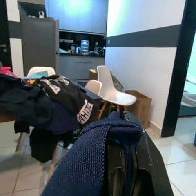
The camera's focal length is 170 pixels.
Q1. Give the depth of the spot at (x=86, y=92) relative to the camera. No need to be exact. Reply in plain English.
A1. That's 0.87 metres.

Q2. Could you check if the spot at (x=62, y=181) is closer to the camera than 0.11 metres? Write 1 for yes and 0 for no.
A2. 1

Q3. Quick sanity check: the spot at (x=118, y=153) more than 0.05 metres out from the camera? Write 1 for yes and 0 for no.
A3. 1

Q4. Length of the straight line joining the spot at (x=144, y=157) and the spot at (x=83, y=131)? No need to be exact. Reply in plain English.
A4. Close to 0.03 metres.

